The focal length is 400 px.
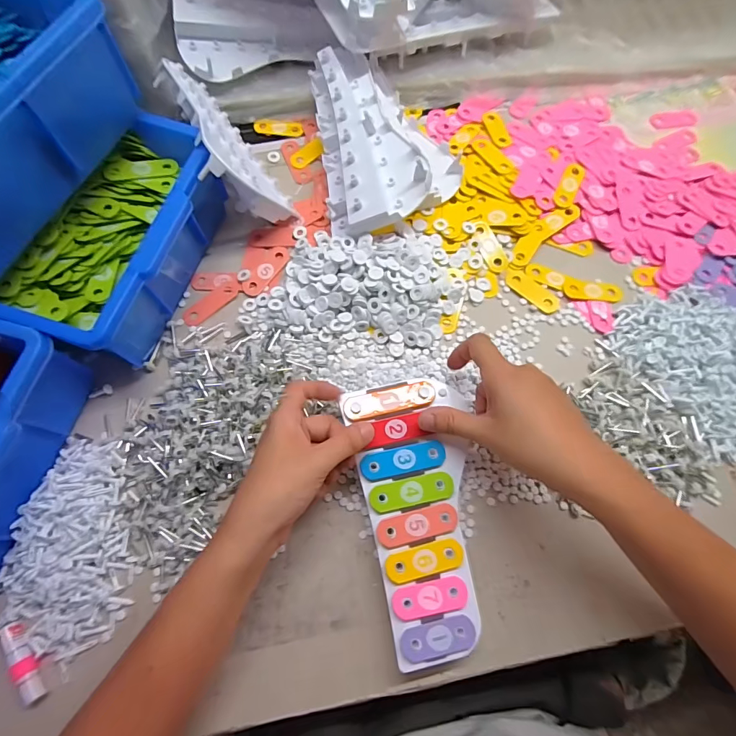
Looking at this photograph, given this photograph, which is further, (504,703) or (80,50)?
(504,703)

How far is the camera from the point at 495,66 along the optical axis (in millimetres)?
534

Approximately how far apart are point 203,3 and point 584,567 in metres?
0.729

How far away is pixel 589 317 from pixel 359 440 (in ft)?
0.974

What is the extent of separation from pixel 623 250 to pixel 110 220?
56.7cm

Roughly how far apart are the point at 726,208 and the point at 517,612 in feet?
1.663

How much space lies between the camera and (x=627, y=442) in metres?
0.388

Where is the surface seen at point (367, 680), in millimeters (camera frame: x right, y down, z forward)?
(-1, 265, 329)

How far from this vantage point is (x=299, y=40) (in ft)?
1.695

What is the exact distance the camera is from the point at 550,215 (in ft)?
1.591

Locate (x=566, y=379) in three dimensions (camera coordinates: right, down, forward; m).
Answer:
(0.204, 0.013, 0.426)

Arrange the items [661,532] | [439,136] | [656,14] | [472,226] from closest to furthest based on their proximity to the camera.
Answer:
1. [661,532]
2. [472,226]
3. [439,136]
4. [656,14]

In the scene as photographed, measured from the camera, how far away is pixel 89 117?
35.9cm

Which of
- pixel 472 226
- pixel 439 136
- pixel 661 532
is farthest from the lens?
pixel 439 136

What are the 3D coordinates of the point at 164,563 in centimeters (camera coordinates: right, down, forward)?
(-18.6, 17.8, 35.0)

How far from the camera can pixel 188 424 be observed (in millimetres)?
375

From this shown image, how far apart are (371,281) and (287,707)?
393mm

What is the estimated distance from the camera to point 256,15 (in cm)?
49.2

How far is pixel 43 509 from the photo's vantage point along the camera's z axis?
0.343 m

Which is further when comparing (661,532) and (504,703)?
(504,703)

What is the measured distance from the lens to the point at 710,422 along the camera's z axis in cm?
40.5

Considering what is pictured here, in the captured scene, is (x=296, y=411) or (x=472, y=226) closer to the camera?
(x=296, y=411)

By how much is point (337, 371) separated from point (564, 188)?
13.71 inches
